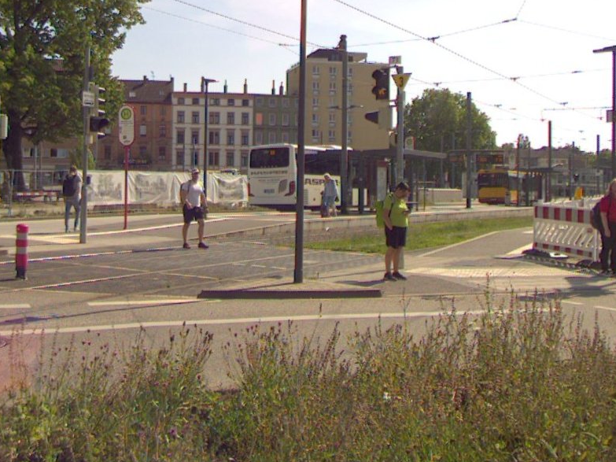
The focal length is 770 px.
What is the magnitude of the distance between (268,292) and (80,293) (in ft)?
8.27

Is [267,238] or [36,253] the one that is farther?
[267,238]

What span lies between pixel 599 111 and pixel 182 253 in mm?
11301

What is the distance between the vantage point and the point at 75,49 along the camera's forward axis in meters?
48.9

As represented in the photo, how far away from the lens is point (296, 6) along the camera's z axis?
1104 cm

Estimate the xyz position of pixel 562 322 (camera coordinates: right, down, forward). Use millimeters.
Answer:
(2548, 879, 8642)

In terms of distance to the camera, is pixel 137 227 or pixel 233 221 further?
pixel 233 221

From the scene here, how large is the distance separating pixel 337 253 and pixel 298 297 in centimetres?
653

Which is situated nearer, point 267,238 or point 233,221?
point 267,238

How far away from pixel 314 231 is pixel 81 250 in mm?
9169

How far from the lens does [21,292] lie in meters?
9.51

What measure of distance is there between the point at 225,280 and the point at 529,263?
6.53m

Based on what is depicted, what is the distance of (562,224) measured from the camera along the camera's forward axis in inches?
746

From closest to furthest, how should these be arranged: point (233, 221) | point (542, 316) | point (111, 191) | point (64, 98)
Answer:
point (542, 316) → point (233, 221) → point (111, 191) → point (64, 98)

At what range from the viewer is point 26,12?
4865cm

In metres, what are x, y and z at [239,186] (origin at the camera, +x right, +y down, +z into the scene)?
(-4.03, -2.44, 44.89)

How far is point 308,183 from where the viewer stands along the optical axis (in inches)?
1469

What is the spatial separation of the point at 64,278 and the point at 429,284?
5.29m

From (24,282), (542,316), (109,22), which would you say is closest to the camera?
(542,316)

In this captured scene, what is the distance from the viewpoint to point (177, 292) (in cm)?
1006

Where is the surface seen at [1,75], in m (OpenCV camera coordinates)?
(-17.57, -8.52, 41.86)

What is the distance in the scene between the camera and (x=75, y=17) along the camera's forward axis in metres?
47.6

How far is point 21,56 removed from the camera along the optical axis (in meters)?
42.7
